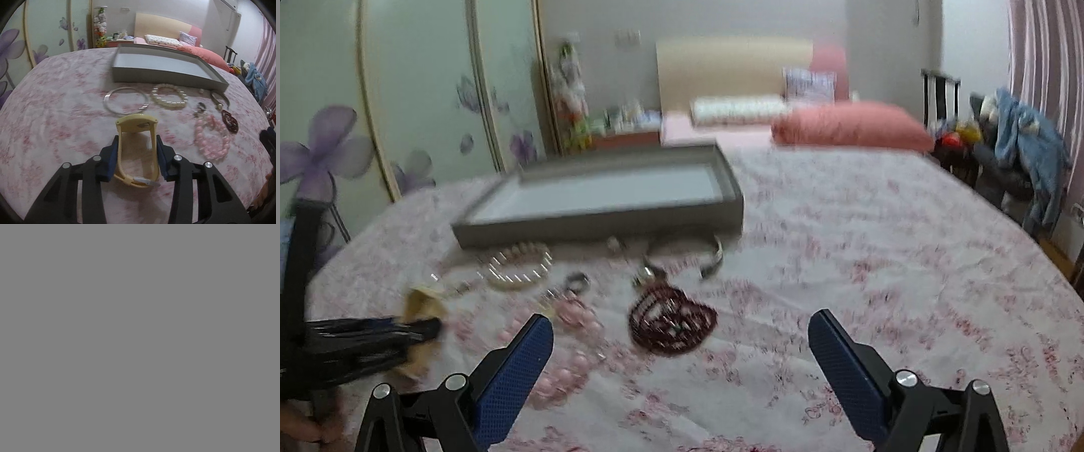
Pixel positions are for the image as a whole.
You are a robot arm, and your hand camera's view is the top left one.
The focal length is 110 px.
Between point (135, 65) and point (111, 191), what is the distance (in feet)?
0.91

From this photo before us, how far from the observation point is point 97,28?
1375 millimetres

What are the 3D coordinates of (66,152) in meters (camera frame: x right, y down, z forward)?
(-0.092, 0.052, 0.107)

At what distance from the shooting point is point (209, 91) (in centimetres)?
23.3

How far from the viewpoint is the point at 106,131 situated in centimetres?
13.5

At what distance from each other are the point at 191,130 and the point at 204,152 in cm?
4.1

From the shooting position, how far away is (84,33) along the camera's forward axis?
1.29 meters

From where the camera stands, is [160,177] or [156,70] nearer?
[160,177]

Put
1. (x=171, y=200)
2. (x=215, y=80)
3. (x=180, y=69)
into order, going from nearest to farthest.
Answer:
(x=171, y=200) < (x=215, y=80) < (x=180, y=69)

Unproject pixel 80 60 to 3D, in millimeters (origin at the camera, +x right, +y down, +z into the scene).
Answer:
(-189, -172, 281)

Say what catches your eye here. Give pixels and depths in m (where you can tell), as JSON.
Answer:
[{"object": "empty grey tray", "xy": [169, 76], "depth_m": 0.201}, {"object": "metal cuff", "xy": [220, 99], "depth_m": 0.218}, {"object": "silver bangle", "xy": [126, 101]}, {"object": "cream-yellow wristwatch", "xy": [137, 124], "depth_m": 0.114}, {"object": "white pearl bracelet", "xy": [170, 98]}, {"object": "pink floral cloth", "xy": [52, 120], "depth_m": 0.132}]

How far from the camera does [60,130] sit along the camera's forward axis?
12.5 cm

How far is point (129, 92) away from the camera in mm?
190

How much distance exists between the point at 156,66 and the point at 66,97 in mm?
240

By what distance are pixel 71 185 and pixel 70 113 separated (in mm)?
127

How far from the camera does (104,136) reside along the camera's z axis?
131 mm

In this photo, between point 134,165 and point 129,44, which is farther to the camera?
point 129,44

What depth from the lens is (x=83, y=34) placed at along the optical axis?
125.8 centimetres
